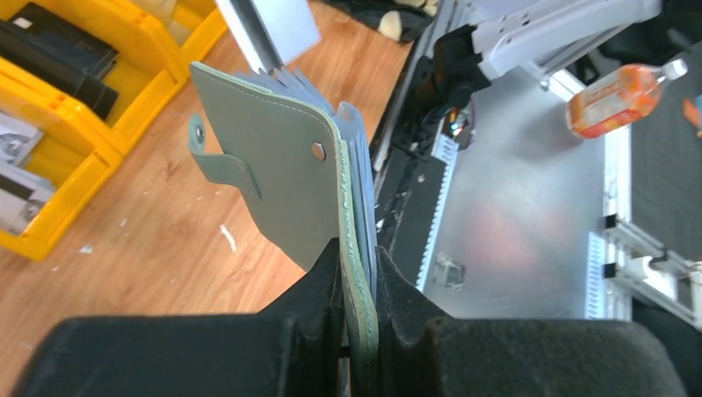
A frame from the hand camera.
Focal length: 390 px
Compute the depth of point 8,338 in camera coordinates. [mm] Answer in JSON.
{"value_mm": 346}
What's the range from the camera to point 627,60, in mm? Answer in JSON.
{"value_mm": 2059}
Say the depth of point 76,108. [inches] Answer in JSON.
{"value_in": 13.8}
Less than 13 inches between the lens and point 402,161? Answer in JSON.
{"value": false}
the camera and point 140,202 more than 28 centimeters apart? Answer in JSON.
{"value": true}
